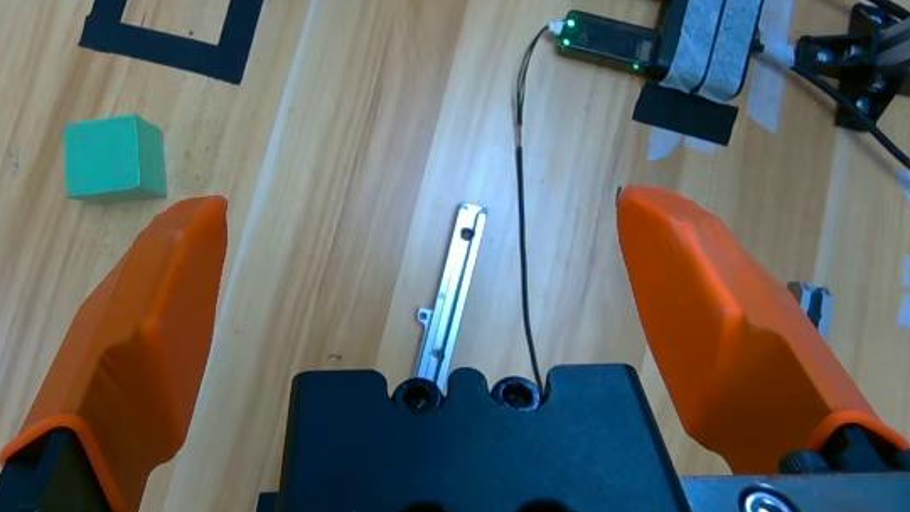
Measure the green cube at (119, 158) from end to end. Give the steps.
Actual span ≈ 5.0 cm
Endpoints: (66, 162), (162, 155)
Span in pixels = √((162 − 66)² + (162 − 155)²) = 96 px
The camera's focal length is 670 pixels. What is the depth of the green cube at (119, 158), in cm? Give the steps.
Distance = focal length × actual span / span in pixels = 670 × 5.0 / 96 = 34.9 cm
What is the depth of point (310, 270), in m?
0.374
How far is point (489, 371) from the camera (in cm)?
36.2
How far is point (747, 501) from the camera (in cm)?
6.6
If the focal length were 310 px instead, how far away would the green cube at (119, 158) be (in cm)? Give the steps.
Distance = focal length × actual span / span in pixels = 310 × 5.0 / 96 = 16.1 cm
